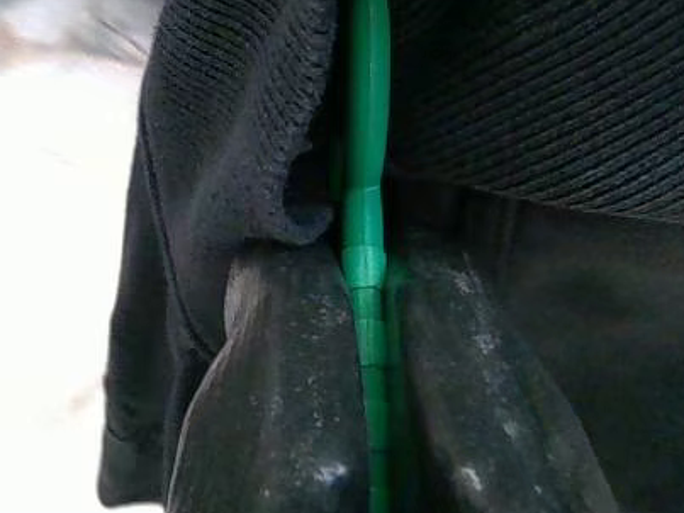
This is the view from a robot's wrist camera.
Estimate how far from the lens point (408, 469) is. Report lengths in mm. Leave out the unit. 65
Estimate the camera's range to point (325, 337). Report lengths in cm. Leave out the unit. 6.6
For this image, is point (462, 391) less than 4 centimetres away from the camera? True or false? false
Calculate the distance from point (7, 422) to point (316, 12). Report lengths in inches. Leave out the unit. 33.1
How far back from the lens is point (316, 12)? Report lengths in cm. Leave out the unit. 6.8
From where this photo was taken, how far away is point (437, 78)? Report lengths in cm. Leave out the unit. 7.6
